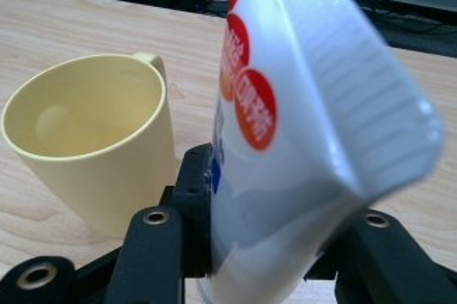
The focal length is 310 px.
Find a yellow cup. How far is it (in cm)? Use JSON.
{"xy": [86, 123], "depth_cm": 21.4}
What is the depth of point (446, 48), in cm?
154.3
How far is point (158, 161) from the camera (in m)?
0.17
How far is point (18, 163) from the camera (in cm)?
26.8
